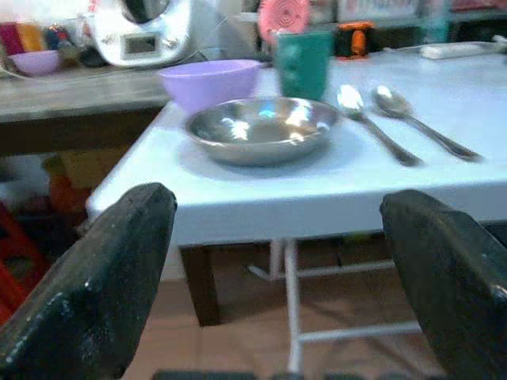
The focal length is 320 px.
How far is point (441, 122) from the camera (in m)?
0.366
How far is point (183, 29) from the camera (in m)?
0.950
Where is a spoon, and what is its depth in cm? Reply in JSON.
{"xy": [351, 103], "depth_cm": 41.2}
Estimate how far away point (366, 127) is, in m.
0.367
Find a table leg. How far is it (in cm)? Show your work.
Pixel: (196, 257)
Endpoints: (189, 288), (213, 284)
Span in pixels = √((213 - 189)² + (288 - 284)²) = 24 px
Physical span ≈ 7.0 cm
Distance from the camera = focal length · physical span / span in pixels = 320 · 7.0 / 24 = 93.3 cm
